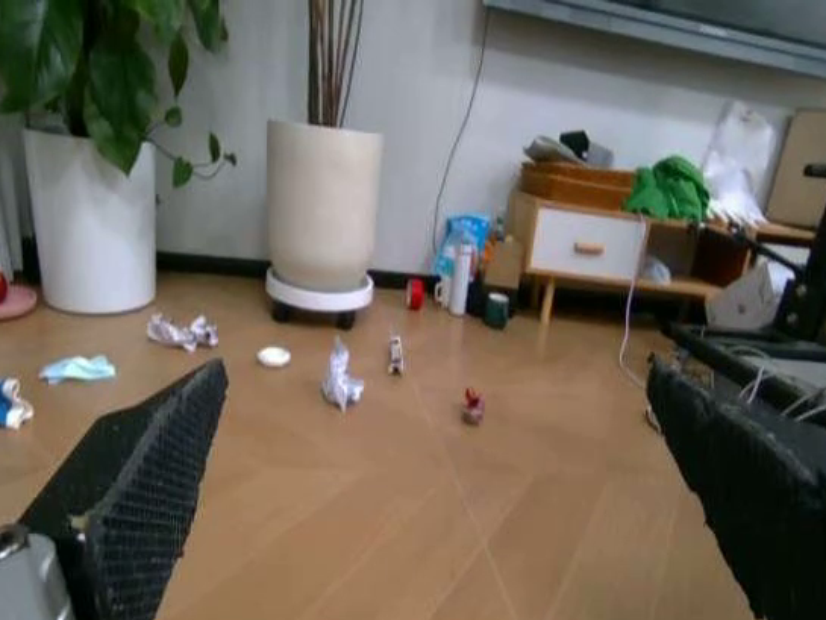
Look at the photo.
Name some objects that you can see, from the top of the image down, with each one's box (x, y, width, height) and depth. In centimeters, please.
1. white plant pot: [267, 121, 116, 172]; 149.8 cm
2. white plant pot: [24, 130, 132, 184]; 142.7 cm
3. green cloth: [623, 156, 86, 65]; 198.9 cm
4. blue plastic bag: [432, 215, 58, 62]; 202.9 cm
5. white bottle: [449, 243, 25, 72]; 190.2 cm
6. small red object: [406, 279, 18, 32]; 191.3 cm
7. crumpled white paper: [147, 314, 71, 39]; 138.1 cm
8. crumpled white paper: [321, 337, 43, 75]; 120.9 cm
9. white round lid: [256, 346, 35, 22]; 136.1 cm
10. light blue cloth: [39, 355, 76, 30]; 116.5 cm
11. small red object: [462, 388, 23, 38]; 122.7 cm

